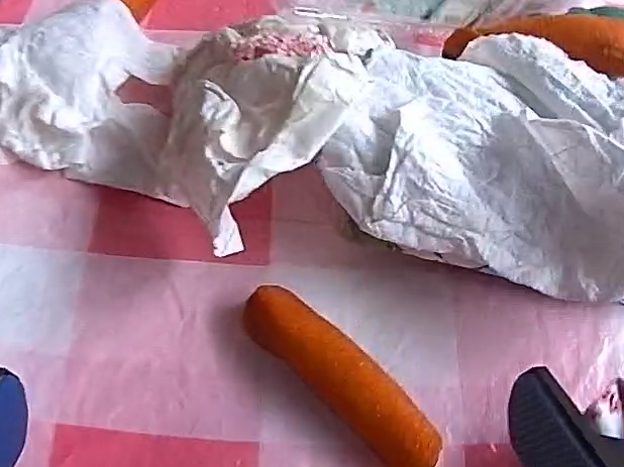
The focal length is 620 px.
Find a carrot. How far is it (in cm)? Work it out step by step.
Location: (343, 380)
Opposite edges: (322, 401), (369, 354)
Size in pixels = √((369 - 322)² + (401 - 354)²) = 66 px
Real size ≈ 1.7 cm
Depth = focal length · real size / size in pixels = 620 · 1.7 / 66 = 16.0 cm
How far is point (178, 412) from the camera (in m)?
0.162
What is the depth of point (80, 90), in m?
0.208
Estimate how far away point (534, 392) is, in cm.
10.0
